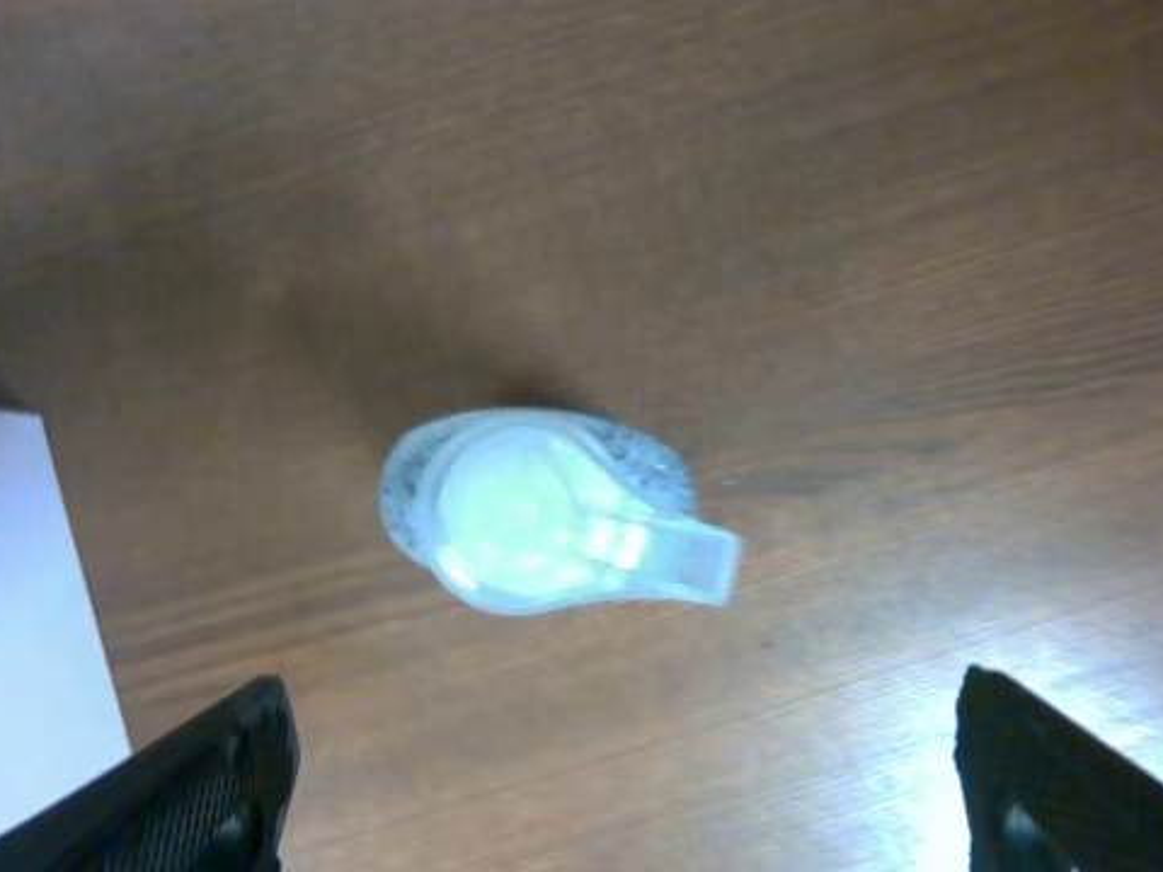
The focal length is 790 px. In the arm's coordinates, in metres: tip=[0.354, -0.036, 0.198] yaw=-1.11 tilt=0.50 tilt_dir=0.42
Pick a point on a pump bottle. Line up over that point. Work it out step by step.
Pump bottle: at (534, 507)
Spot straight below the gripper: (590, 603)
Offset right in the picture ≈ -0.013 m
Offset up in the picture ≈ 0.025 m
Picture right, in the arm's axes = (cos(yaw), sin(yaw)) = (cos(-1.11), sin(-1.11)) = (0.445, -0.896)
Picture up, in the arm's axes = (-sin(yaw), cos(yaw)) = (0.896, 0.445)
Move = offset right * picture right + offset up * picture up = -0.013 * (0.445, -0.896) + 0.025 * (0.896, 0.445) = (0.017, 0.023) m
Target = tip + move = (0.354, -0.036) + (0.017, 0.023) = (0.371, -0.013) m
Distance to move = sqrt(0.017^2 + 0.023^2) = 0.029 m
Lined up to begin with (within 0.02 m)? 0.029 >= 0.02, so no
